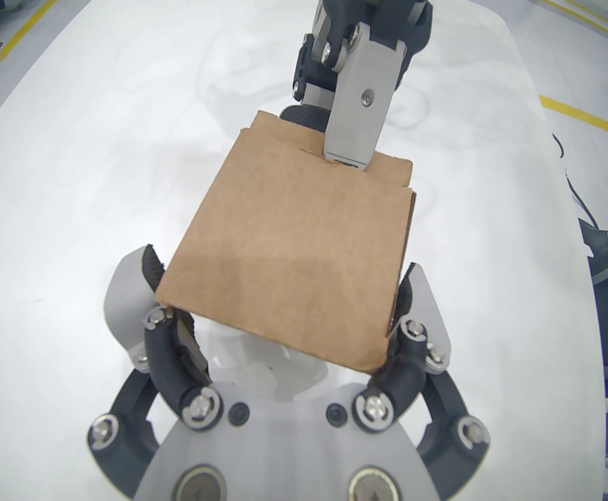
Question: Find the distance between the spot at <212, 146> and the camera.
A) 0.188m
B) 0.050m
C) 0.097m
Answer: A) 0.188m

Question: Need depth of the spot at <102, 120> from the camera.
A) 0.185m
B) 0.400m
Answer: A) 0.185m

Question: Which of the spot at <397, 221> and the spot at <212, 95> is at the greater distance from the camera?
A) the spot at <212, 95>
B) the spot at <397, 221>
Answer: A) the spot at <212, 95>

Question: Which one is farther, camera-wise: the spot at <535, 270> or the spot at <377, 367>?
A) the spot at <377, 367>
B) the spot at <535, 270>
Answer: B) the spot at <535, 270>

